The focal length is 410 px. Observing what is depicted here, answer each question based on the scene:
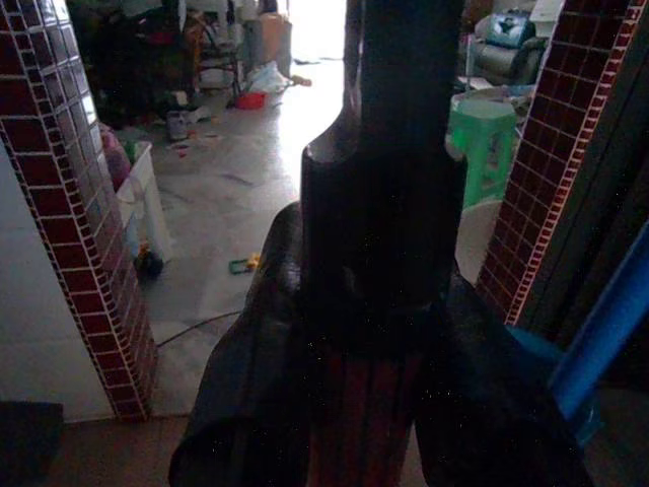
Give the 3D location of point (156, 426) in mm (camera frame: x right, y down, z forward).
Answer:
(-364, 389, 871)

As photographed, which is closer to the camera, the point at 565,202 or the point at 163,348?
the point at 565,202

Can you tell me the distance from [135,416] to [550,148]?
1015mm

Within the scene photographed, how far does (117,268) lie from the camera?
0.760m

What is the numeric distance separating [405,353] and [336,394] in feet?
0.052

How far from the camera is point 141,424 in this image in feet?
2.865

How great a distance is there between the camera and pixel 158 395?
3.053 ft

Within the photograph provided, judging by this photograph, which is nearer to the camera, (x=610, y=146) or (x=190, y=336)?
(x=610, y=146)

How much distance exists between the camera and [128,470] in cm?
79.8

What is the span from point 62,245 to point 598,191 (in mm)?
959

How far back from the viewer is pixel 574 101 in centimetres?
75.5

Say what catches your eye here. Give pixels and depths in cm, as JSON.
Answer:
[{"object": "red handle", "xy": [365, 420], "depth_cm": 7.6}]

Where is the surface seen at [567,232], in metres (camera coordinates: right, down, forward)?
(0.491, -0.020, 0.847)

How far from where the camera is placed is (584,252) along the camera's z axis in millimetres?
874

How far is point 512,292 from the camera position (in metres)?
0.946

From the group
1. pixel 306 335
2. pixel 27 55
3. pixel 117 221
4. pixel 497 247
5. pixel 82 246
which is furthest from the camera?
pixel 497 247

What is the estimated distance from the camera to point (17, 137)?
1.810ft

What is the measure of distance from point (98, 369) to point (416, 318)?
0.886 meters
